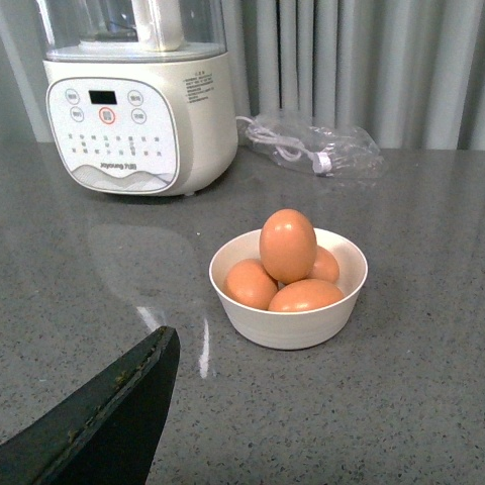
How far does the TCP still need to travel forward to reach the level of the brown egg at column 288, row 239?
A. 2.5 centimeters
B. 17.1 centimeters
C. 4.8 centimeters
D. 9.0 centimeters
B
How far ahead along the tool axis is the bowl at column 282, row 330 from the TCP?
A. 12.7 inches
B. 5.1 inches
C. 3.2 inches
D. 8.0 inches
B
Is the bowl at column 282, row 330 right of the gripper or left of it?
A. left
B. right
A
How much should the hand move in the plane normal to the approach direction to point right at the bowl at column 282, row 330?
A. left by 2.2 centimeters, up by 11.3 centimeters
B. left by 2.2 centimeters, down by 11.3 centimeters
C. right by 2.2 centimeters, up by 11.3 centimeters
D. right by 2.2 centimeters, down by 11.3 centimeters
B
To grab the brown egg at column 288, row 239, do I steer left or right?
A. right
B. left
B
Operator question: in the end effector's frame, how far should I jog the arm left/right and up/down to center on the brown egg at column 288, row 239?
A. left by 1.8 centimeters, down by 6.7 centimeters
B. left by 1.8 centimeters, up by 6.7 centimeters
A
